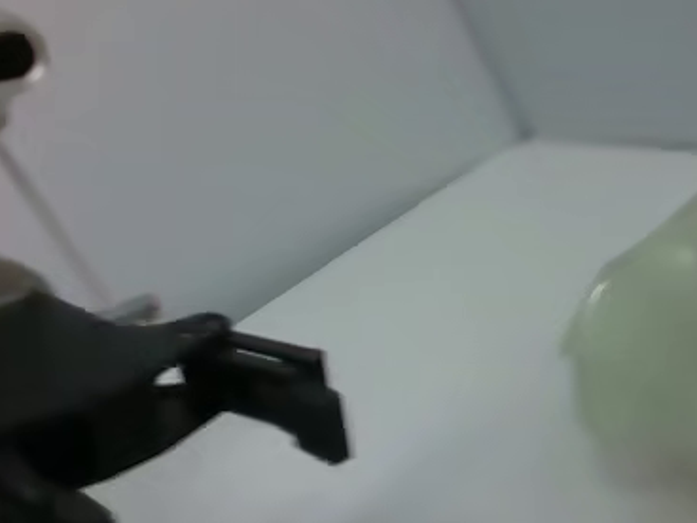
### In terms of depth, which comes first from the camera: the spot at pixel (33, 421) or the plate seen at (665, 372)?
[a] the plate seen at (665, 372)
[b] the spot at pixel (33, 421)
[b] the spot at pixel (33, 421)

